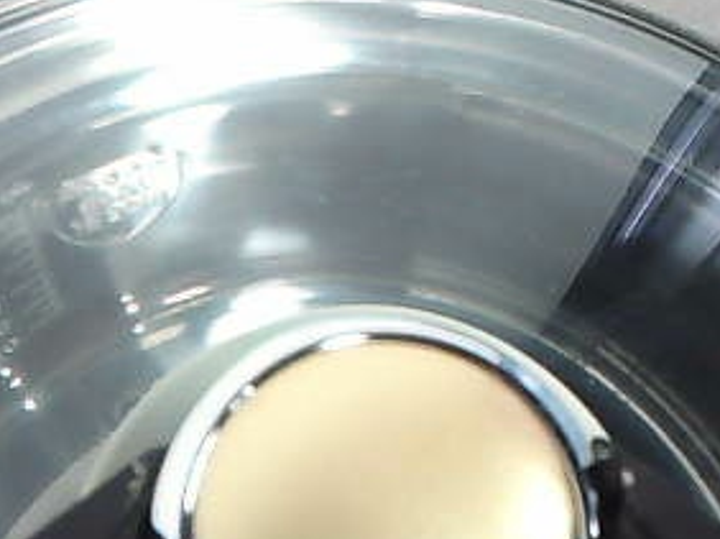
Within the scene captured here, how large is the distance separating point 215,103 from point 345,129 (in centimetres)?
2.3

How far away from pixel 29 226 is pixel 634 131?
0.10 m

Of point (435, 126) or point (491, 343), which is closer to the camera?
point (491, 343)

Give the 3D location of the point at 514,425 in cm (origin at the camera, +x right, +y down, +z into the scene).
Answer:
(1.5, 1.5, 11.1)

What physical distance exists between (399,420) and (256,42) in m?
0.10

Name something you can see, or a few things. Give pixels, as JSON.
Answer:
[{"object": "glass", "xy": [312, 146]}]

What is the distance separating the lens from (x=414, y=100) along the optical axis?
200mm

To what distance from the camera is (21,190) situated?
0.633 feet

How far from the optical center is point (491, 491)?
10.8 centimetres

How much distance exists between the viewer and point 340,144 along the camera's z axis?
203 mm

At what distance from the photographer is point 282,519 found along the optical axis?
4.18 inches

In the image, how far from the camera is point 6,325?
20.0cm

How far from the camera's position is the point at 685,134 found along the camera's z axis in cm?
19.8

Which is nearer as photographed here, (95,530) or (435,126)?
(95,530)

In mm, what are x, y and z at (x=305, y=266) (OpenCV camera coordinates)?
(-10, 0, 210)

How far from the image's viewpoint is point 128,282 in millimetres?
205
